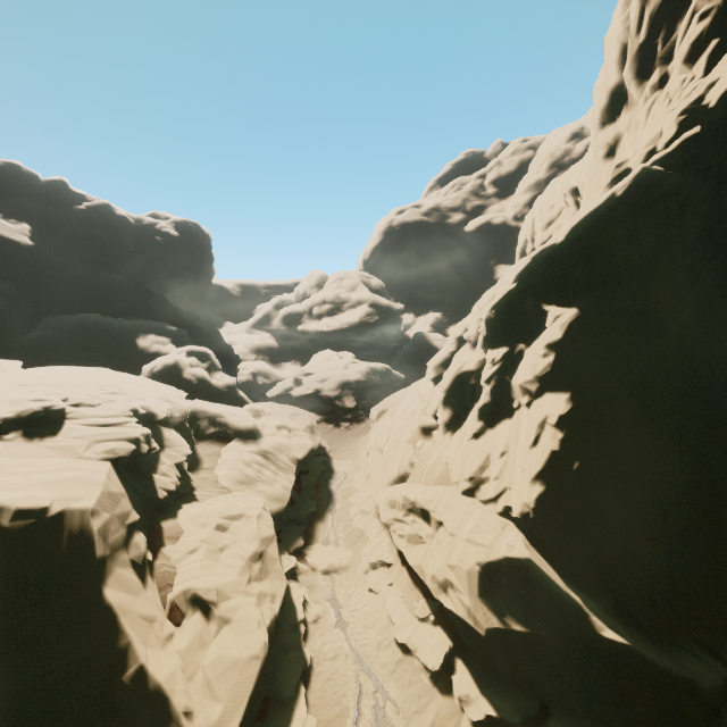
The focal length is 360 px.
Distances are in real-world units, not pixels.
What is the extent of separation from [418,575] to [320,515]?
10.8m

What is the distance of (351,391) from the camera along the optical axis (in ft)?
159

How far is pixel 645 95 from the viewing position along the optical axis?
20984mm

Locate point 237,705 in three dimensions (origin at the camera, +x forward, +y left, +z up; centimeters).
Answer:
(1109, 383, -1045)

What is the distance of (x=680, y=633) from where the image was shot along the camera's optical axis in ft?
39.3

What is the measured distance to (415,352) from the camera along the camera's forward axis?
70.4 metres

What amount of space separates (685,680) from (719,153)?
19332 mm

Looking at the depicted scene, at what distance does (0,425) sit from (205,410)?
14.4 meters

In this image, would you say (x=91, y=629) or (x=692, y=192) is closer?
(x=91, y=629)

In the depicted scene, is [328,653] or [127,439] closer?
[328,653]

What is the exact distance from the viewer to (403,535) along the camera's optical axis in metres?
19.0

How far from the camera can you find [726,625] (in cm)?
1072

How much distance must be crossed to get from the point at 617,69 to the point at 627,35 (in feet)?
5.60

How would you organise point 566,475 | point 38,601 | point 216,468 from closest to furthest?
point 38,601 → point 566,475 → point 216,468

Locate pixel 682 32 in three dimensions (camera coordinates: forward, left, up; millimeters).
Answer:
(18078, -15847, 16468)

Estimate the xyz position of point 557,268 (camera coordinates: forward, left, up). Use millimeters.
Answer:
(15562, -8292, 4061)

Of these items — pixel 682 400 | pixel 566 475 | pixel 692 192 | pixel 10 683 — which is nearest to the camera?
pixel 10 683

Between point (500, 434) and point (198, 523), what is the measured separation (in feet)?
49.5

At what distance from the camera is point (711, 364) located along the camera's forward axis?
1196 cm

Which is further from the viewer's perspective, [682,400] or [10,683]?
[682,400]

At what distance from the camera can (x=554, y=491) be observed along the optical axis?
542 inches

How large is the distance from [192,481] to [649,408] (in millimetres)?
21937

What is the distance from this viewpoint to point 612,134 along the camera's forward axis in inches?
936
